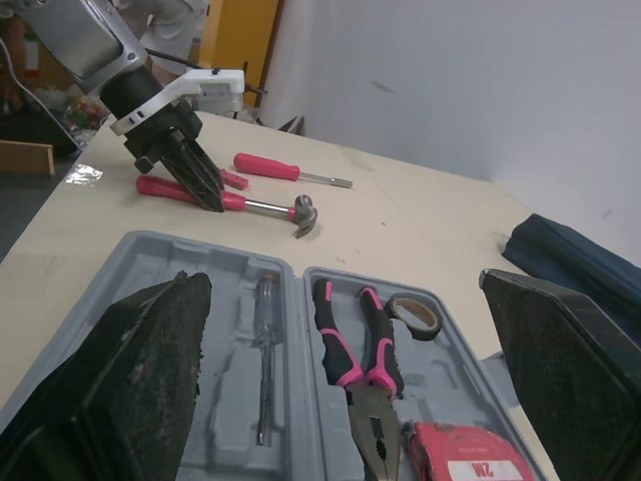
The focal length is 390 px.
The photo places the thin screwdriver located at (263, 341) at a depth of 0.236 metres.
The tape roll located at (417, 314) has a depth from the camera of 0.319 metres.
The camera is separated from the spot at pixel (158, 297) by 0.076 metres.
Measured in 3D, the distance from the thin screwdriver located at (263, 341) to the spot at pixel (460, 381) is 0.135 metres.
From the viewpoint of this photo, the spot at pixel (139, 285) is 0.254 metres away.
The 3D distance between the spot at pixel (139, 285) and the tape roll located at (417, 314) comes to 0.206 metres.
